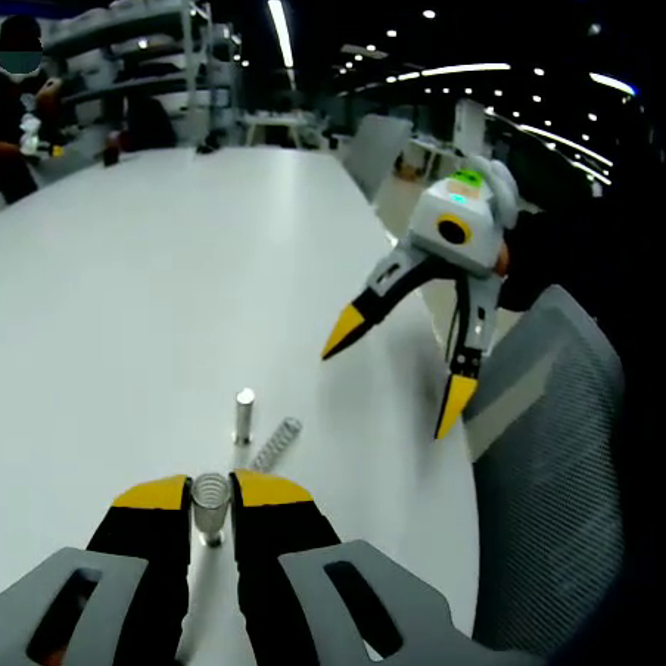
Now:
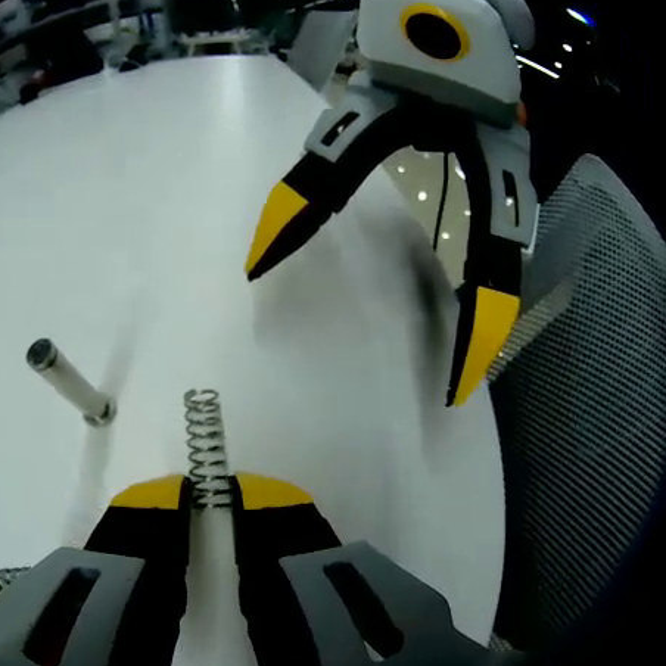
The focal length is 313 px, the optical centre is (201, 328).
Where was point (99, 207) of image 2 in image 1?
[216, 297]
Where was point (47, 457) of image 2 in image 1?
[199, 456]
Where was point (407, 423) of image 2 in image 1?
[406, 451]
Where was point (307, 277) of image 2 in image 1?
[355, 367]
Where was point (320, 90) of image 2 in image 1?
[372, 200]
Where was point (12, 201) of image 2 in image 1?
[134, 271]
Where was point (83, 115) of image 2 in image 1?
[175, 199]
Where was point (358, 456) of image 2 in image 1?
[378, 465]
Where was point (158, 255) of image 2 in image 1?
[265, 342]
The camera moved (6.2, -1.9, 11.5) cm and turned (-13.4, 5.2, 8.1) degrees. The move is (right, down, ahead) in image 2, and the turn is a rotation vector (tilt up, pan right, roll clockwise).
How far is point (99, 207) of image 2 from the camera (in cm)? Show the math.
In image 1: (216, 297)
Lens distortion: too large to triangulate
Estimated depth: about 24.9 cm
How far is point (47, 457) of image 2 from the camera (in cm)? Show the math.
In image 1: (199, 456)
Lens distortion: too large to triangulate
Estimated depth: about 13.1 cm
